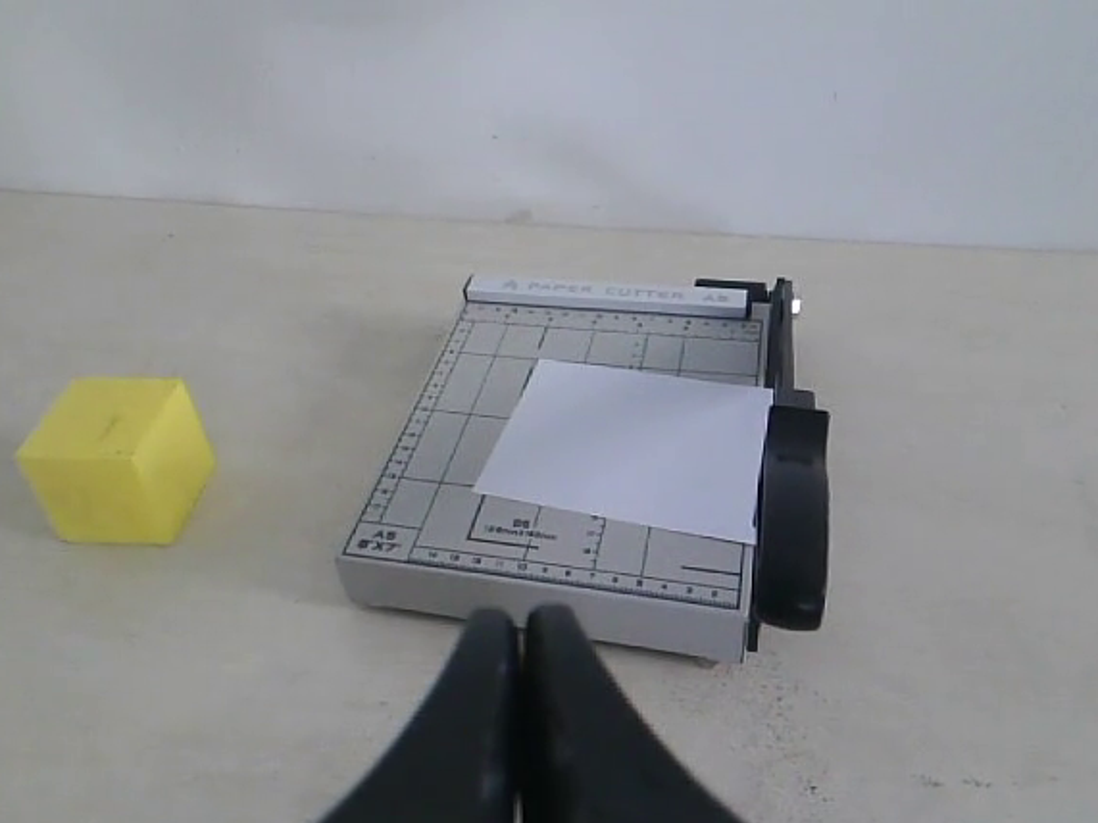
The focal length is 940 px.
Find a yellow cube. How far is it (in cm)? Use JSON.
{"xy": [116, 462], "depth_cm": 44.5}
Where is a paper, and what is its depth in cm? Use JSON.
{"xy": [616, 443], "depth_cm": 45.6}
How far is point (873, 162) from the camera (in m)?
0.610
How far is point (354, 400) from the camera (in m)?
0.559
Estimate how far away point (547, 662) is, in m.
0.099
